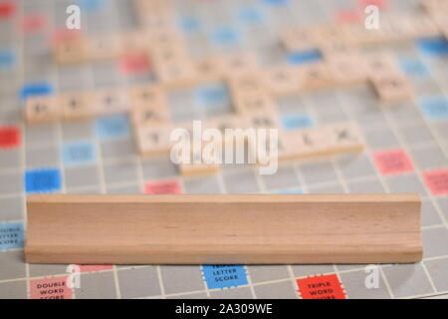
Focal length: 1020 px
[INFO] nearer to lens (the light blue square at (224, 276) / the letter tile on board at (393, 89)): The light blue square.
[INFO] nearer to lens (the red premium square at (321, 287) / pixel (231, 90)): The red premium square at (321, 287).
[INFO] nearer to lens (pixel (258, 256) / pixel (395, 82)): Pixel (258, 256).
